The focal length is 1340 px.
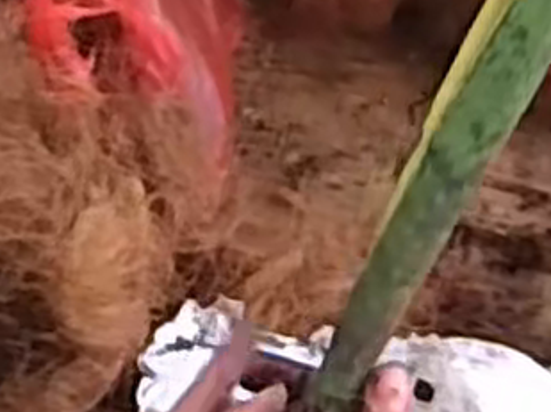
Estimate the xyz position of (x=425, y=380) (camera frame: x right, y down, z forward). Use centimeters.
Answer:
(7.4, 8.7, 67.1)

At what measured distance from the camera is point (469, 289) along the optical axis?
80.1 cm

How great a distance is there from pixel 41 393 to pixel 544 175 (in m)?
0.34

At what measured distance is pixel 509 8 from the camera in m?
0.45

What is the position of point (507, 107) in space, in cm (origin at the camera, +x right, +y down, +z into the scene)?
(7.6, -3.2, 44.9)

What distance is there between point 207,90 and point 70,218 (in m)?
0.18

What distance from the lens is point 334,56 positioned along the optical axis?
0.80m

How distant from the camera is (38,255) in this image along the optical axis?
1.942 ft

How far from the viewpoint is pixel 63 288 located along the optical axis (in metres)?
0.60

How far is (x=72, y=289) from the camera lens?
23.58 inches

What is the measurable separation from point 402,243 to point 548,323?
0.37 meters

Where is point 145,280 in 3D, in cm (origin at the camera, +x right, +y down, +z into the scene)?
(-6.2, 3.5, 63.2)

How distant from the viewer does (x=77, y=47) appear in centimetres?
70.5

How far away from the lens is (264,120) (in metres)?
0.81

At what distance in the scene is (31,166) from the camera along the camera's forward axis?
59.6 cm

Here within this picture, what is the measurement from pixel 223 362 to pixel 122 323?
0.595 feet
